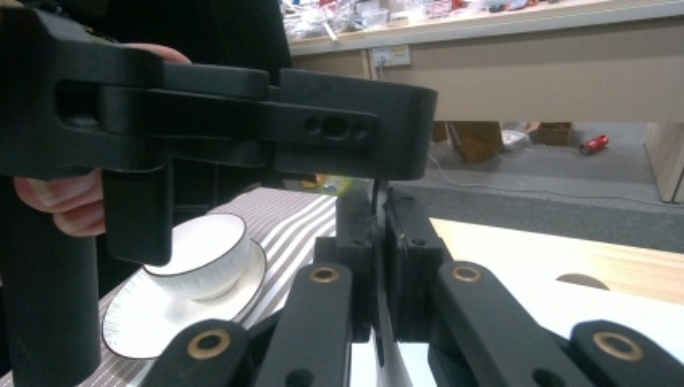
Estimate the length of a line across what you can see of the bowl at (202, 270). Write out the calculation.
True size ≈ 11.0 cm
Opposite edges: (173, 295), (236, 215)
Apparent size = √((236 - 173)² + (295 - 215)²) = 102 px
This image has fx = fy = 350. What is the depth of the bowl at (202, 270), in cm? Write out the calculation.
Distance = focal length × true size / apparent size = 350 × 11.0 / 102 = 37.7 cm
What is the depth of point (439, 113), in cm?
163.6
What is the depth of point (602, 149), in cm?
178.4
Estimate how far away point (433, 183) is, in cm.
180.6
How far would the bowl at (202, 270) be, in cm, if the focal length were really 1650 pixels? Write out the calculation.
Distance = focal length × true size / apparent size = 1650 × 11.0 / 102 = 177.9 cm
